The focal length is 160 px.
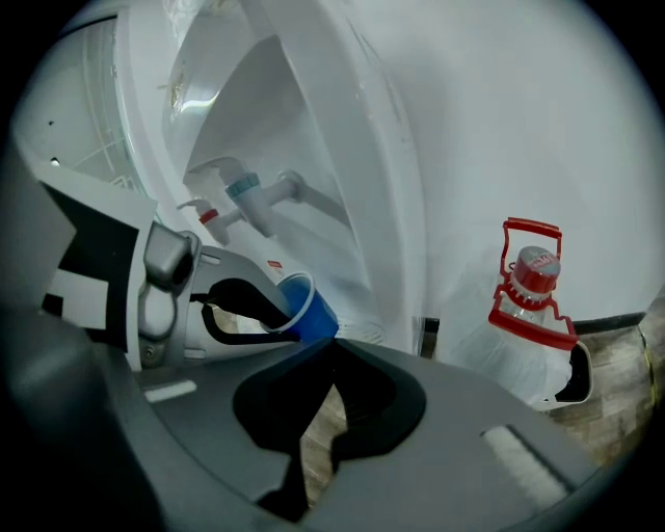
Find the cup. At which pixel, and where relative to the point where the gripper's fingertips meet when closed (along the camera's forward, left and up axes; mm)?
(310, 310), offset (30, 15, 10)

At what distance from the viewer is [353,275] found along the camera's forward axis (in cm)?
16.5

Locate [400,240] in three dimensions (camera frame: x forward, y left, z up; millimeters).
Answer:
(88, -39, 13)

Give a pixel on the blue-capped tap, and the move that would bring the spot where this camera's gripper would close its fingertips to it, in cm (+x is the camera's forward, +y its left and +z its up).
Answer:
(246, 188), offset (-1.5, 5.1, 10.2)

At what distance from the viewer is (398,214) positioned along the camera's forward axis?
0.081m

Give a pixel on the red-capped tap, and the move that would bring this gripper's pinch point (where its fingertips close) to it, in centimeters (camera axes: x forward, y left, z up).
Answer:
[208,217], offset (4.8, 14.4, 10.7)

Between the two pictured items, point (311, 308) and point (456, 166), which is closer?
point (311, 308)

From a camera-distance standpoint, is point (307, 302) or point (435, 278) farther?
point (435, 278)

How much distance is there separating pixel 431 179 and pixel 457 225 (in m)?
0.118

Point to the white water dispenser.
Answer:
[343, 125]

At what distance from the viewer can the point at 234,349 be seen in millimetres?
91

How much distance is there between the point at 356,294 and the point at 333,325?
4.5cm

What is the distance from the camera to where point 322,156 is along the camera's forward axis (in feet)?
0.326

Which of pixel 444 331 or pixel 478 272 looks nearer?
pixel 478 272

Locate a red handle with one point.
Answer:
(531, 331)

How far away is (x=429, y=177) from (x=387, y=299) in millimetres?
281

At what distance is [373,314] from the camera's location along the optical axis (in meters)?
0.187

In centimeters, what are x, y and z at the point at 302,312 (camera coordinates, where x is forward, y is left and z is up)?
(13.1, 2.7, -4.3)

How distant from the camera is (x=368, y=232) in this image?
92 mm

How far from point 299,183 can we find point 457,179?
301 mm

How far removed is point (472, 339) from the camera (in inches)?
7.21

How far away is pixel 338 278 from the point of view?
181mm
